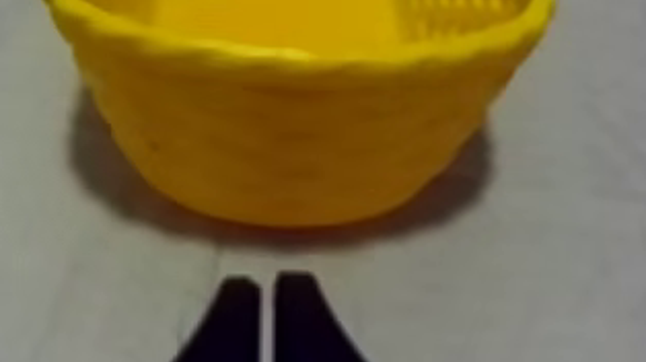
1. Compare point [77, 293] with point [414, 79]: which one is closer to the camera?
Point [414, 79].
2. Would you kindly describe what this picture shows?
A yellow basket sits on a pale greyish surface, with the tips of two dark gripper fingers visible at the bottom of the image.
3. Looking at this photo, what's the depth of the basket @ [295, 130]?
Roughly 25.3 cm.
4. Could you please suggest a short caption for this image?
Gripper approaching a yellow basket
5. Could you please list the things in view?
Yellow basket, dark gripper fingers, pale surface
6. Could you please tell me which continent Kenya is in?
Kenya is in Africa.
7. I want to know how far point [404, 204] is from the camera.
Roughly 33.3 cm.
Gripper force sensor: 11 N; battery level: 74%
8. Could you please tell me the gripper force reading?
11 N
